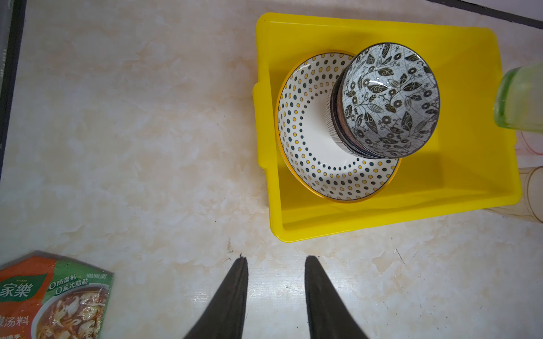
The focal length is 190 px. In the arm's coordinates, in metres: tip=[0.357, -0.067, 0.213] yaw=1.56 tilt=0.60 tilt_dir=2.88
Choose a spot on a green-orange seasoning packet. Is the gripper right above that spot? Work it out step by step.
Green-orange seasoning packet: pixel (53, 293)
Going straight down, the gripper lands at: (250, 213)
Offset right in the image: about -0.237 m
Offset up in the image: about -0.082 m
Image right, in the arm's axes = (cos(yaw), sin(yaw)) = (cos(1.56), sin(1.56)) = (0.011, 1.000)
Image up, in the arm's axes = (-sin(yaw), cos(yaw)) = (-1.000, 0.011)
Move = offset right * image right + offset up * image up = -0.237 * (0.011, 1.000) + (-0.082) * (-1.000, 0.011) = (0.079, -0.238) m
Target = tip + move = (0.357, -0.067) + (0.079, -0.238) = (0.436, -0.305) m
Length of the move = sqrt(0.079^2 + (-0.238)^2) = 0.251 m
Lined up (within 0.02 m)? 0.251 >= 0.02, so no
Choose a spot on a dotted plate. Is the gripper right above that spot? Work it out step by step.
Dotted plate: pixel (342, 177)
Going straight down, the gripper lands at: (250, 213)
Offset right in the image: about 0.135 m
Offset up in the image: about 0.051 m
Image right, in the arm's axes = (cos(yaw), sin(yaw)) = (cos(1.56), sin(1.56)) = (0.011, 1.000)
Image up, in the arm's axes = (-sin(yaw), cos(yaw)) = (-1.000, 0.011)
Move = offset right * image right + offset up * image up = 0.135 * (0.011, 1.000) + 0.051 * (-1.000, 0.011) = (-0.050, 0.136) m
Target = tip + move = (0.357, -0.067) + (-0.050, 0.136) = (0.307, 0.069) m
Length of the move = sqrt((-0.050)^2 + 0.136^2) = 0.145 m
Lined up (within 0.02 m)? 0.145 >= 0.02, so no
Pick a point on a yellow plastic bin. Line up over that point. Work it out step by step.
Yellow plastic bin: pixel (461, 174)
Going straight down, the gripper lands at: (250, 213)
Offset right in the image: about 0.365 m
Offset up in the image: about 0.056 m
Image right, in the arm's axes = (cos(yaw), sin(yaw)) = (cos(1.56), sin(1.56)) = (0.011, 1.000)
Image up, in the arm's axes = (-sin(yaw), cos(yaw)) = (-1.000, 0.011)
Move = offset right * image right + offset up * image up = 0.365 * (0.011, 1.000) + 0.056 * (-1.000, 0.011) = (-0.052, 0.366) m
Target = tip + move = (0.357, -0.067) + (-0.052, 0.366) = (0.305, 0.299) m
Length of the move = sqrt((-0.052)^2 + 0.366^2) = 0.370 m
Lined up to begin with (within 0.02 m)? 0.370 >= 0.02, so no
